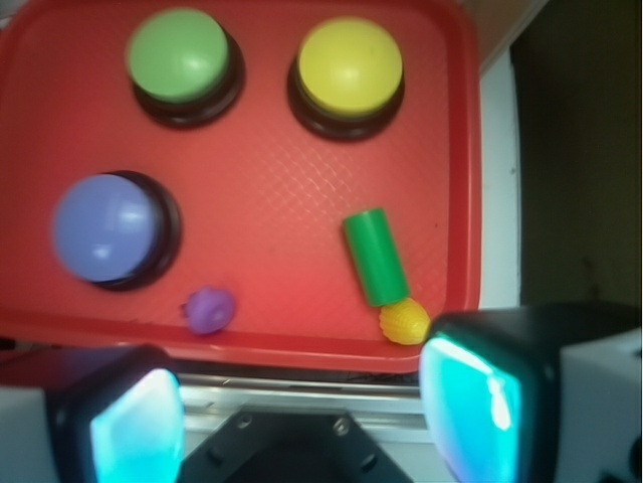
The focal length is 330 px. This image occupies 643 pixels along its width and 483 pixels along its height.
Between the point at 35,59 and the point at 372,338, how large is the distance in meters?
0.388

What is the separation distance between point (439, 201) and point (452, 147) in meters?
0.046

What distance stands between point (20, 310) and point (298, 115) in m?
0.280

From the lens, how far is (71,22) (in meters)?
0.281

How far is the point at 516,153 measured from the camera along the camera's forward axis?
0.271 metres

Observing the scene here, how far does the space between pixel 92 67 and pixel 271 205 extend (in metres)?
0.206

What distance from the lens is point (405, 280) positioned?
0.767 ft

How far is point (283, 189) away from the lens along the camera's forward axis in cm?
26.2

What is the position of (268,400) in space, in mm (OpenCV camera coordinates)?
(-25, 107, 228)

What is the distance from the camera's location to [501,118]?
27.6 cm

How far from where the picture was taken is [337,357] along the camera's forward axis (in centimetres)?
22.4

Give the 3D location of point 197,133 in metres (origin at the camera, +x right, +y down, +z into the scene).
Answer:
(-0.088, -0.092, 0.267)

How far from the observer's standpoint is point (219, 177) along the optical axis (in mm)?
262

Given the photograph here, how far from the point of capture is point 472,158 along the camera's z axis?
24.4 cm

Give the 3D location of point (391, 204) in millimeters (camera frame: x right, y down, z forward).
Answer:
(66, -32, 256)

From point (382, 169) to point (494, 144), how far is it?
0.342ft

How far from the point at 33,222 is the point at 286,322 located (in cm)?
22.7

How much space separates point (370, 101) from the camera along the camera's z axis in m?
0.233
